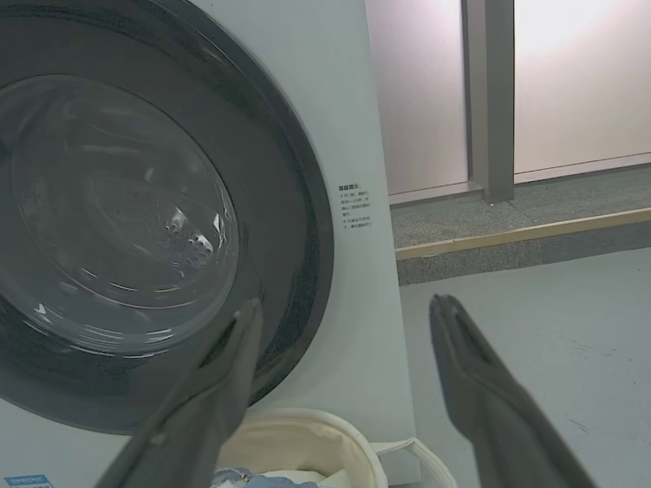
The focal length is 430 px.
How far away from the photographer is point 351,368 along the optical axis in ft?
1.740

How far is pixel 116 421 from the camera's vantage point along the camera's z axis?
51.0cm

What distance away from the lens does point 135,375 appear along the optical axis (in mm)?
504

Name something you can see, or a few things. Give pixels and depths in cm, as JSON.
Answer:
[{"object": "printed text", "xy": [354, 208], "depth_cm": 44.9}]

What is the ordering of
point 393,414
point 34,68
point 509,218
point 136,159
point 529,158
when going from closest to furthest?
point 34,68 → point 136,159 → point 393,414 → point 509,218 → point 529,158

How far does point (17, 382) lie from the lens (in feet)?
1.639

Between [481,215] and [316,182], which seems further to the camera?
[481,215]

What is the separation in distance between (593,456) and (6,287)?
2.737ft

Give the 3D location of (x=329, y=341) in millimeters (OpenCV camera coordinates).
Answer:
(5, 118, 515)

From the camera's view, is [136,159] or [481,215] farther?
[481,215]

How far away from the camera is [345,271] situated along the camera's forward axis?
0.478 m

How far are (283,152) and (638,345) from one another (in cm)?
84.6

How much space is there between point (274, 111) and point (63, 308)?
14.77 inches

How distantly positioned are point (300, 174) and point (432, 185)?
1.201 meters

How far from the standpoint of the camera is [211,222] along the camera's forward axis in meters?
0.483

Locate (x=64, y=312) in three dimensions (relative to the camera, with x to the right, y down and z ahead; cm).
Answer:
(-31.9, 8.4, 53.4)

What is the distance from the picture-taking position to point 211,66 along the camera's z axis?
1.178 feet

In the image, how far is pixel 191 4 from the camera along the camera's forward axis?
344 millimetres
